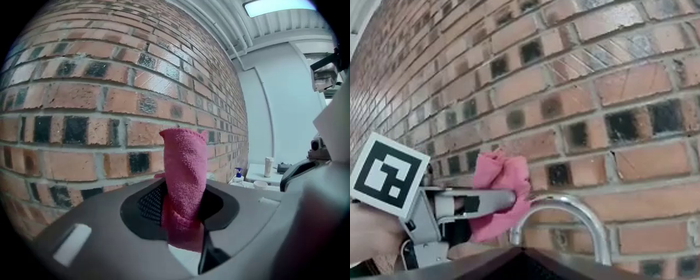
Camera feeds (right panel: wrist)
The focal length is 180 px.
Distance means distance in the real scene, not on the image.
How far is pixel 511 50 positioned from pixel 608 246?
0.39 metres

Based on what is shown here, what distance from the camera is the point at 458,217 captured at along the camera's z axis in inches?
7.15

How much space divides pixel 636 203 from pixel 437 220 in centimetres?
27.9

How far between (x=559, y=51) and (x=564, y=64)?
28mm

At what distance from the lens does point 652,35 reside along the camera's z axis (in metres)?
0.23

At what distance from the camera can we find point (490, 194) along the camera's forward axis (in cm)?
20.7

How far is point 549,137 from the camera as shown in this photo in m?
0.32

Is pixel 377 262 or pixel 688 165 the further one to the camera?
pixel 377 262

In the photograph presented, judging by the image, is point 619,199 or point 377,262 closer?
point 619,199

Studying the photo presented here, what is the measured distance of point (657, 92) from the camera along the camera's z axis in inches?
9.12

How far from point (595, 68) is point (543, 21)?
0.15 m

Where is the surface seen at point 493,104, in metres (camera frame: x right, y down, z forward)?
(-0.067, -0.077, 0.379)

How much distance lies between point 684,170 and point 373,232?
39.5 cm

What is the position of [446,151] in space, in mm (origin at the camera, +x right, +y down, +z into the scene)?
(-213, 29, 459)

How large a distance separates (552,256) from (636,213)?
228 millimetres

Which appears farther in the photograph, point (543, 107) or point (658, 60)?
point (543, 107)

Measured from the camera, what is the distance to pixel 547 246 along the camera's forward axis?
1.020ft

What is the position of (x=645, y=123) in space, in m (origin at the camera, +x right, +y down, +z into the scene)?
(0.178, -0.028, 0.240)

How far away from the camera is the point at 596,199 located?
0.27 m

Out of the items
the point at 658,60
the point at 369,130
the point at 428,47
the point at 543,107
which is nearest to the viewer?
the point at 658,60

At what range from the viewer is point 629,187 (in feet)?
0.81

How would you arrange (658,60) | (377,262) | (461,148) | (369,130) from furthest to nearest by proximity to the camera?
1. (377,262)
2. (369,130)
3. (461,148)
4. (658,60)

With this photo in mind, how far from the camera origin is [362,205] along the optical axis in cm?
13.0
